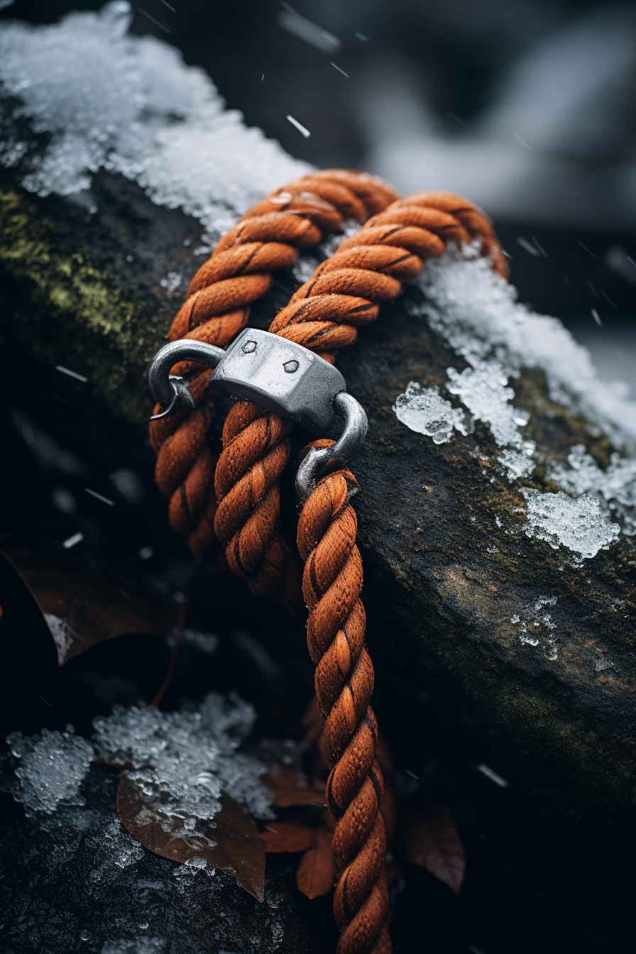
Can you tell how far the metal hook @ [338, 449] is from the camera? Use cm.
22.6 centimetres
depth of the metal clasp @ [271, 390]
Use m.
0.225 metres
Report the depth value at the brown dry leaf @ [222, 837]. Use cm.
22.8 centimetres
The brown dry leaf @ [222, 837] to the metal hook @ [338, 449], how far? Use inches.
5.4 inches
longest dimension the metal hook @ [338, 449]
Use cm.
3.8 centimetres
